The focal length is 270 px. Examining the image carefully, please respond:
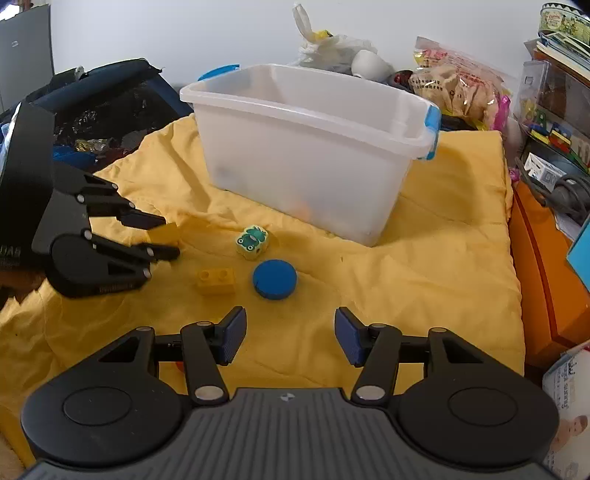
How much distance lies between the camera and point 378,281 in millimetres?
240

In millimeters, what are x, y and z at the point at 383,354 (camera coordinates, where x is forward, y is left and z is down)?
(78, -28, 33)

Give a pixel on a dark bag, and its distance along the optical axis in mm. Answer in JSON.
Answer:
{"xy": [100, 103], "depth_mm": 425}

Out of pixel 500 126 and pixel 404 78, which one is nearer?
pixel 500 126

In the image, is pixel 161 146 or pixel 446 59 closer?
pixel 161 146

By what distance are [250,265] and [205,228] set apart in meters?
0.069

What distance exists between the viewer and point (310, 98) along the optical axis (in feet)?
1.141

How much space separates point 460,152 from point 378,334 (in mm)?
399

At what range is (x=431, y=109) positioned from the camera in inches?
8.87

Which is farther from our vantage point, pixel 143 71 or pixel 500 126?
pixel 143 71

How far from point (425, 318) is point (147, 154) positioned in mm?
435

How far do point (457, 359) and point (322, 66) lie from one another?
0.665 m

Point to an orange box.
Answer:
(546, 265)

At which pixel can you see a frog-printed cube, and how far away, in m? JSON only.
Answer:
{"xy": [252, 239], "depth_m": 0.257}

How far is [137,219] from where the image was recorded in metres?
0.234

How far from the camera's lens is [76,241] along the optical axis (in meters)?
0.146

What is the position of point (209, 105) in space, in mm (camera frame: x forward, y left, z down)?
(249, 87, -148)

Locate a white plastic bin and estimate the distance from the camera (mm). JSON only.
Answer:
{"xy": [313, 148], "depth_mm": 229}

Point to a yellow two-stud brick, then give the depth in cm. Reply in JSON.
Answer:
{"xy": [216, 281], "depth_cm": 21.8}

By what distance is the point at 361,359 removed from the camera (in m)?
0.096

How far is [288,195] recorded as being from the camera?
0.944 ft

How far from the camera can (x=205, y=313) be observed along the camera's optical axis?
0.213 metres

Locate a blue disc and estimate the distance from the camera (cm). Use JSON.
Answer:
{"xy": [275, 283], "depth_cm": 23.1}
